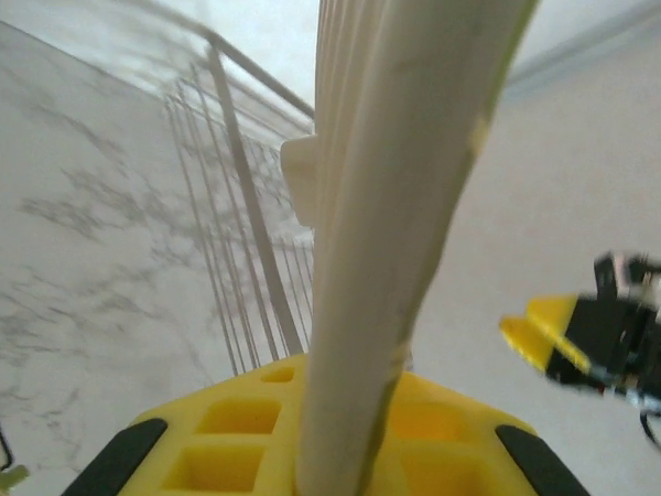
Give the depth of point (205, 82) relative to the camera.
49.4 centimetres
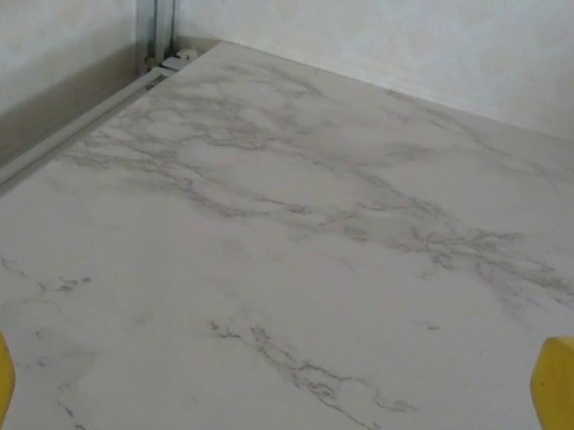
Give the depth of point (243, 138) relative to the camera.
37.5 centimetres
